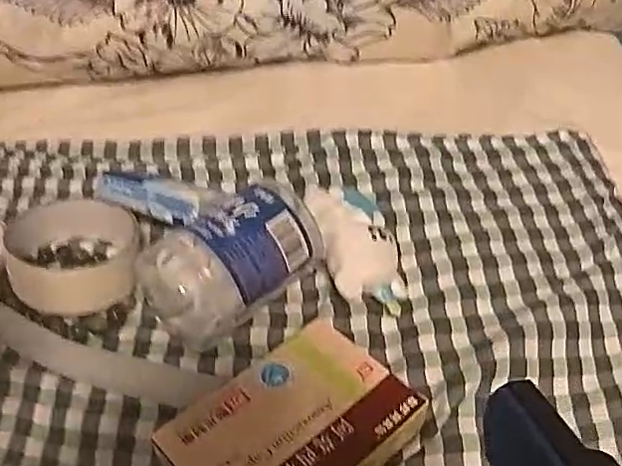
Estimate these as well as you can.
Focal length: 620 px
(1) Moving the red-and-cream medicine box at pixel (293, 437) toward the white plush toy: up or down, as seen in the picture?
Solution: Up
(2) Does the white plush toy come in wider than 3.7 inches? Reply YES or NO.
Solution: NO
